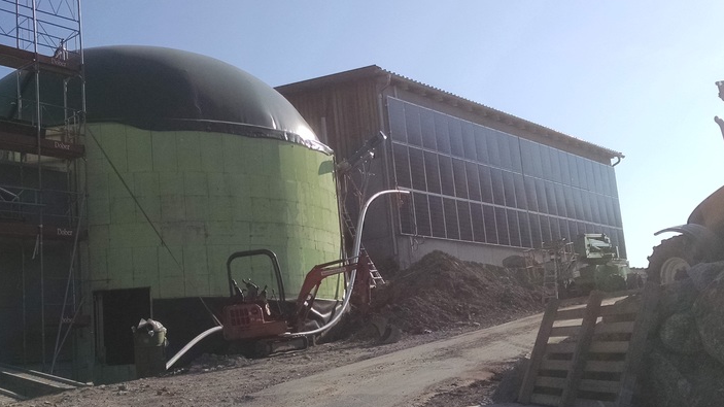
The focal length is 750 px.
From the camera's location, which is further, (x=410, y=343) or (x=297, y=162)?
(x=297, y=162)

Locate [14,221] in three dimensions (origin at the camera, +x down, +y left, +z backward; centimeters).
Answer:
(45, 917, -1909)

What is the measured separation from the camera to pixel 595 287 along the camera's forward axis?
19.4 m

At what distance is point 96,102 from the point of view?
2204 centimetres

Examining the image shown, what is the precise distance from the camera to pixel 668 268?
11.8 metres

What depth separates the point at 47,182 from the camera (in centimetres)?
2088

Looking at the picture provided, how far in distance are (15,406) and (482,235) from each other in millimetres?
26086

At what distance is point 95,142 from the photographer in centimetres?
2124

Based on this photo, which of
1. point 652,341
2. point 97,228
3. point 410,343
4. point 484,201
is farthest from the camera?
point 484,201

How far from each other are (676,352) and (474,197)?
2904cm

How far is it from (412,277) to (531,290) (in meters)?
5.27

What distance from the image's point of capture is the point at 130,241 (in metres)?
20.8

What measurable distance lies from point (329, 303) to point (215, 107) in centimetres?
705

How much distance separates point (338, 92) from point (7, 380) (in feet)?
66.5

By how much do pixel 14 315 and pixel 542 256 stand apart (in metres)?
19.5

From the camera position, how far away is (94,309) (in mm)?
20432

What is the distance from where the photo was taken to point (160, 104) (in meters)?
22.1

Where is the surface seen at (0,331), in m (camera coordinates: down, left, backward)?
(3.36, 9.55, -18.92)

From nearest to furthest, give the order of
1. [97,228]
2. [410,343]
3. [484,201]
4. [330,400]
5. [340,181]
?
1. [330,400]
2. [410,343]
3. [97,228]
4. [340,181]
5. [484,201]

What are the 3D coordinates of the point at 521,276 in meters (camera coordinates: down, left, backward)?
(2.84, -6.11, -29.52)

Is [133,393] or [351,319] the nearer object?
[133,393]

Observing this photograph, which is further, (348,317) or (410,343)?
(348,317)

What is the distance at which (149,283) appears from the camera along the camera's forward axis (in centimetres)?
2066
